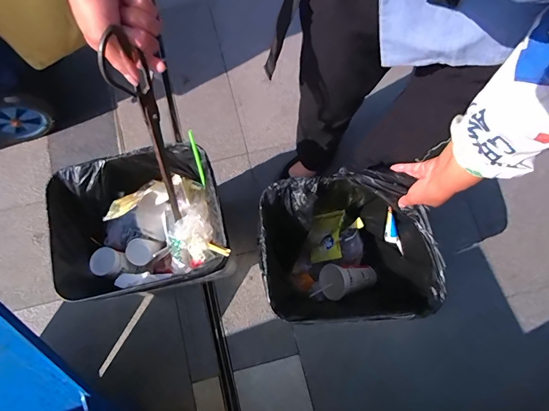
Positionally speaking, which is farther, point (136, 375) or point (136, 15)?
point (136, 375)

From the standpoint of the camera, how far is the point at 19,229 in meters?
1.00

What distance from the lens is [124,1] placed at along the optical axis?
35.2 centimetres

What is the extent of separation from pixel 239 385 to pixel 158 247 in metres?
0.45

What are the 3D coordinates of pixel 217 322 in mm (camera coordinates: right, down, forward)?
(-161, 327, 956)

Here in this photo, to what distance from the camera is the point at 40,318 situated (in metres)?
0.94

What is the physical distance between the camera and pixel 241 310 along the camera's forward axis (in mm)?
967

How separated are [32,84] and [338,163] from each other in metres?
0.90

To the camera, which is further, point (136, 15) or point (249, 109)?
point (249, 109)

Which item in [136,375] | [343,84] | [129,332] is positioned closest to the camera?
[343,84]

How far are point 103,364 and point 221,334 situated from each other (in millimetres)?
326

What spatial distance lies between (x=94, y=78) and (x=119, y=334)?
77.6cm

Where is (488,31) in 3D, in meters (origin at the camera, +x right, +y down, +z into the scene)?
(0.236, -0.193, 0.392)

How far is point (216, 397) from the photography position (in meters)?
0.90

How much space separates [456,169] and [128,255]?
64.0cm

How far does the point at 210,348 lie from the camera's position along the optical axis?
933mm

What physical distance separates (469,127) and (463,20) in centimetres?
11.9

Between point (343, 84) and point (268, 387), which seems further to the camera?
point (268, 387)

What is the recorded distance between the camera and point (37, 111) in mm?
987

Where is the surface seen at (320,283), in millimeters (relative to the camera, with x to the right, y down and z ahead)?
(113, 194, 867)

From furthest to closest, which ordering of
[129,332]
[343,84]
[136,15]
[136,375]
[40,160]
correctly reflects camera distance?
[40,160] > [129,332] > [136,375] > [343,84] > [136,15]

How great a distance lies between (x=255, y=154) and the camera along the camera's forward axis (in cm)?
108.4

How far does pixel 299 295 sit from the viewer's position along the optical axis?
0.66 meters
